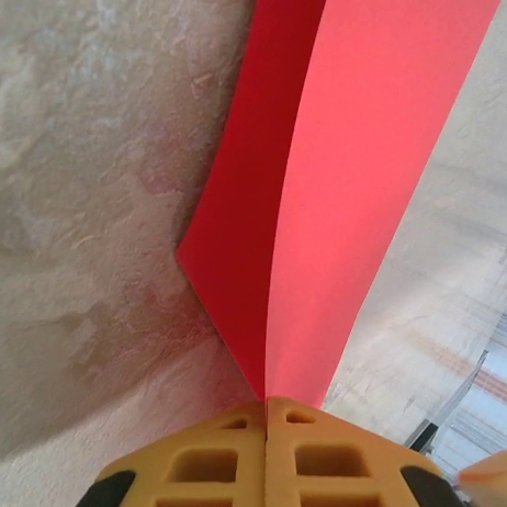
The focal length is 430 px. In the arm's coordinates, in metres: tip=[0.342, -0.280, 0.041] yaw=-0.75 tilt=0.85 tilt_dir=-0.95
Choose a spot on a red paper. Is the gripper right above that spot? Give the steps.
Red paper: pixel (334, 126)
Going straight down, the gripper lands at: (194, 362)
Error right in the image ≈ 0.039 m
Error up in the image ≈ 0.052 m
Image right, in the arm's axes = (cos(yaw), sin(yaw)) = (cos(-0.75), sin(-0.75)) = (0.732, -0.682)
Image up, in the arm's axes = (-sin(yaw), cos(yaw)) = (0.682, 0.732)
Move = error right × image right + error up × image up = 0.039 × (0.732, -0.682) + 0.052 × (0.682, 0.732) = (0.064, 0.011) m
Goal = tip + move = (0.342, -0.280) + (0.064, 0.011) = (0.406, -0.269) m
Length of the move = √(0.064² + 0.011²) = 0.065 m
Lined up (within 0.02 m)? 0.065 ≥ 0.02, so no
